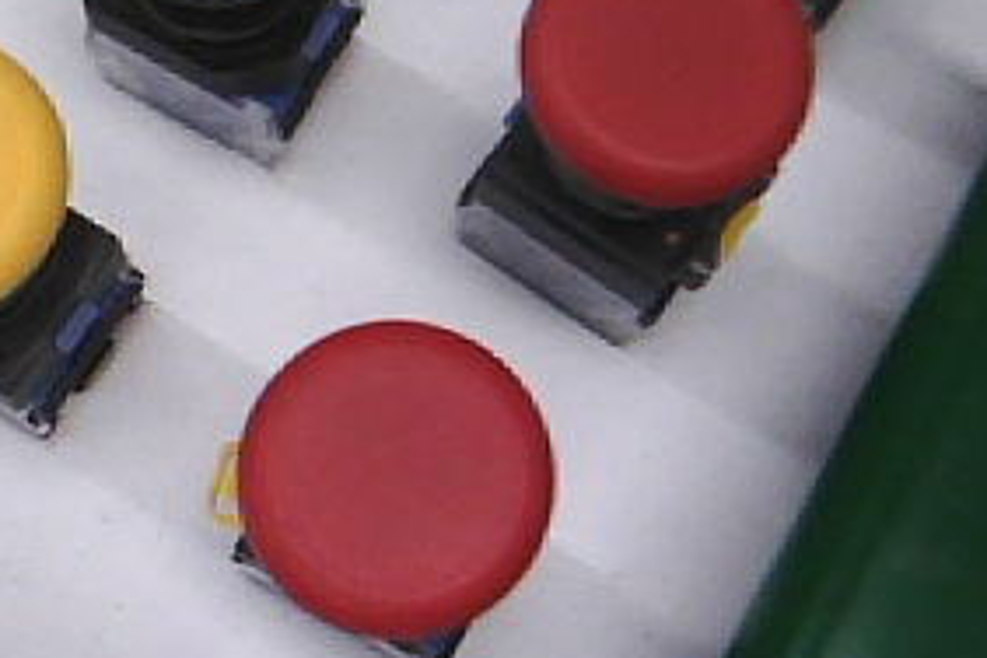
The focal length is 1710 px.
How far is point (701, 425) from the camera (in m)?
0.28
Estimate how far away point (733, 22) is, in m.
0.22
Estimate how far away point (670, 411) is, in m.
0.28
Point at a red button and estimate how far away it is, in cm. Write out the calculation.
Pixel: (393, 467)
Opposite edges: (285, 369), (505, 589)
Size in pixels = √((505 - 285)² + (589 - 369)²) = 311 px
Real size ≈ 3.7 cm
Distance = focal length × real size / size in pixels = 1710 × 3.7 / 311 = 20.3 cm
